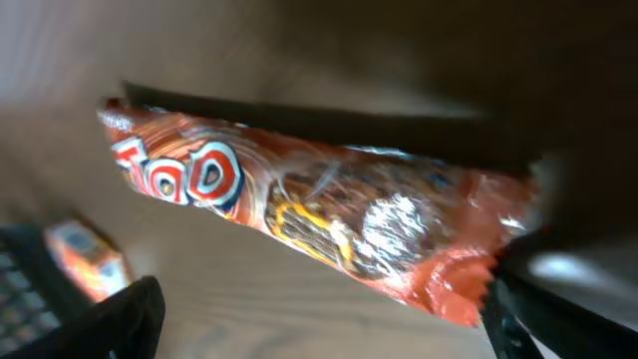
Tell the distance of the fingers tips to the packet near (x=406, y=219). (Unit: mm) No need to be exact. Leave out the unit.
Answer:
37
